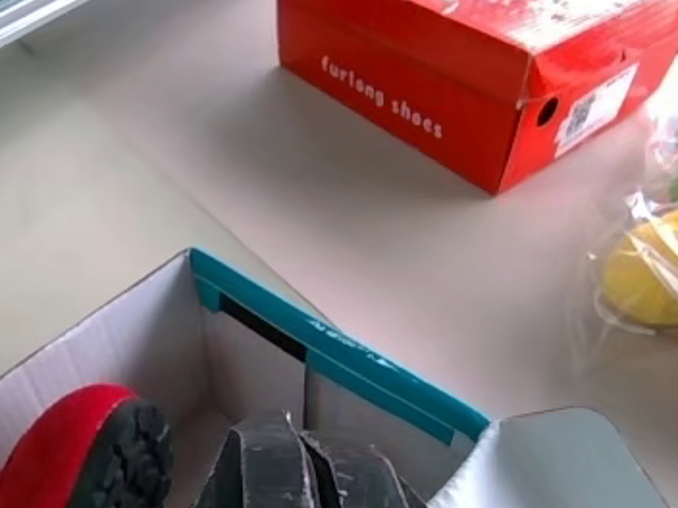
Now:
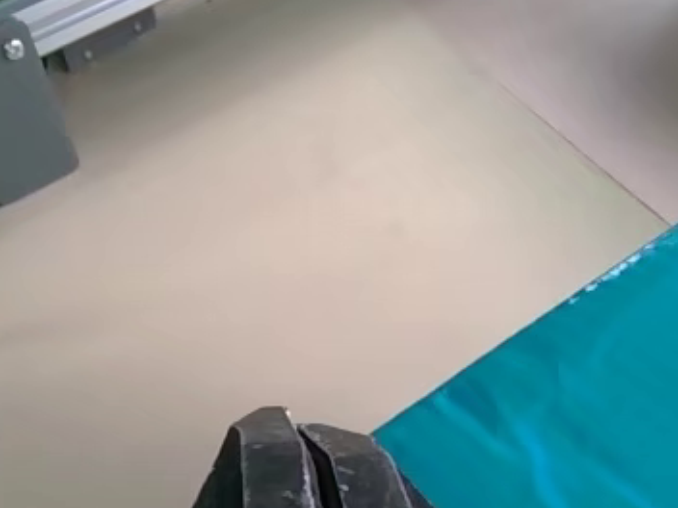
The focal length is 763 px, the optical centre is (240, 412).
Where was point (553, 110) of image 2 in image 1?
[176, 167]
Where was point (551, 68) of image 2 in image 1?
[176, 136]
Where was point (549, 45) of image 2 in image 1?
[175, 119]
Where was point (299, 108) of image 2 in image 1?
[4, 175]
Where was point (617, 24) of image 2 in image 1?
[219, 103]
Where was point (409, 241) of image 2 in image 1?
[84, 264]
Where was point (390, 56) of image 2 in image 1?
[67, 132]
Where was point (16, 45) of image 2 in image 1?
out of view
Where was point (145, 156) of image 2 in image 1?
out of view
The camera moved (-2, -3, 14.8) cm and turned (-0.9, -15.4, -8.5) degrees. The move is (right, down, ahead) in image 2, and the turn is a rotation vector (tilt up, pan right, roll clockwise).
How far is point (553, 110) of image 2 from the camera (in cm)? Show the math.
In image 1: (176, 167)
Lens distortion: small
Without the rotation = (176, 167) rotated by (0.9, 15.4, 8.5) degrees = (422, 157)
Shift in x = 422 - 553 = -131 px
Pixels from centre = 422 - 240 = 182 px
Depth = (focal length · move right - pixels from centre · move ahead) / shift = (763 · (-2) - 182 · 14.8) / (-131) = (-1526 - 2693.6) / (-131) = -4219.6 / (-131) = 32.2 cm
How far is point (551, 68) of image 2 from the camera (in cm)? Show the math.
In image 1: (176, 136)
Lens distortion: small
Without the rotation = (176, 136) rotated by (0.9, 15.4, 8.5) degrees = (426, 125)
Shift in x = 426 - 551 = -125 px
Pixels from centre = 426 - 240 = 186 px
Depth = (focal length · move right - pixels from centre · move ahead) / shift = (763 · (-2) - 186 · 14.8) / (-125) = (-1526 - 2752.8) / (-125) = -4278.8 / (-125) = 34.2 cm
